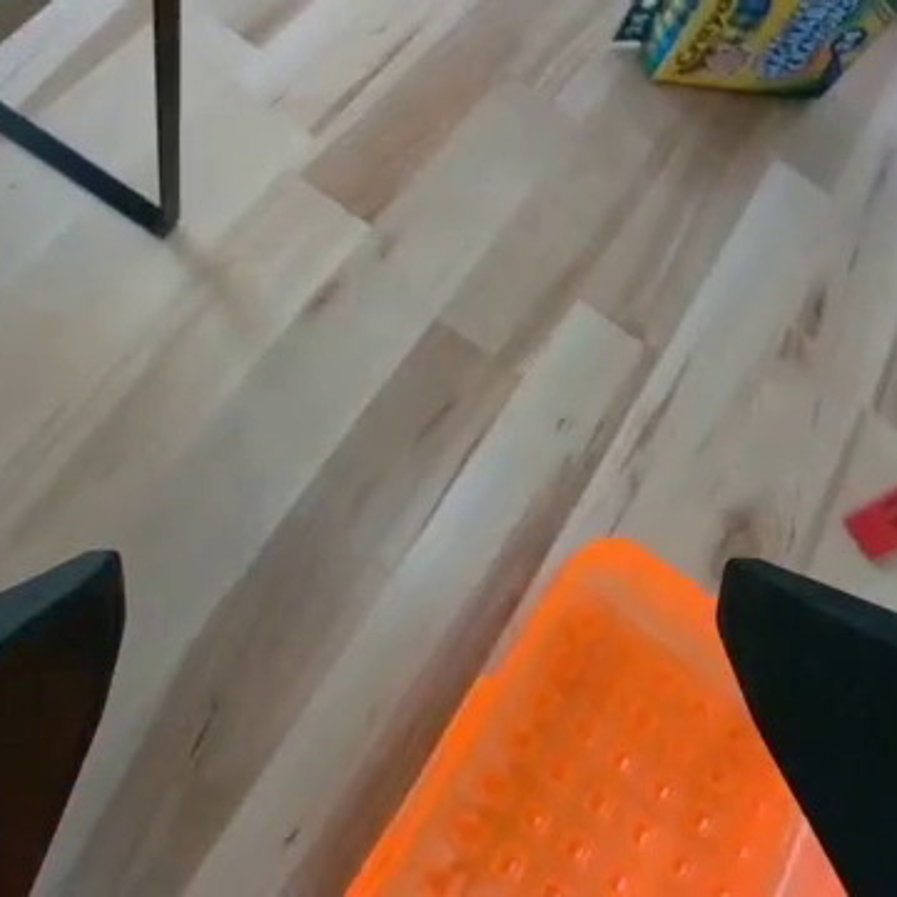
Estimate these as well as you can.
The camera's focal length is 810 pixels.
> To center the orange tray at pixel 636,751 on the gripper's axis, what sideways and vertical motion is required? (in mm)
It's 84 mm to the right and 138 mm down.
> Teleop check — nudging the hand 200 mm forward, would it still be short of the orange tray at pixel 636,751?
No
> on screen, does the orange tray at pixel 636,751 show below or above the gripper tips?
In the 2D image, the orange tray at pixel 636,751 is below the gripper tips.
